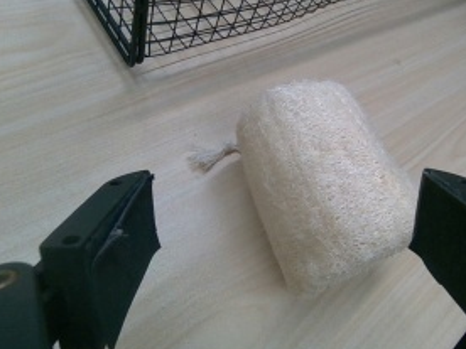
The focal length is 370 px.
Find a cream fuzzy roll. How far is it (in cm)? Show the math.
Position in the image: (333, 191)
Opposite edges: (289, 84), (364, 268)
Span in the image = √((364 - 289)² + (268 - 84)²) = 199 px
Physical span ≈ 7.7 cm
Distance from the camera = focal length · physical span / span in the image = 370 · 7.7 / 199 = 14.3 cm
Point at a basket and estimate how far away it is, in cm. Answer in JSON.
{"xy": [169, 9], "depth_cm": 22.6}
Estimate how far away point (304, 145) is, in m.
0.14
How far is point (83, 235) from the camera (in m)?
0.07
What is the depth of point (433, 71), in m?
0.28
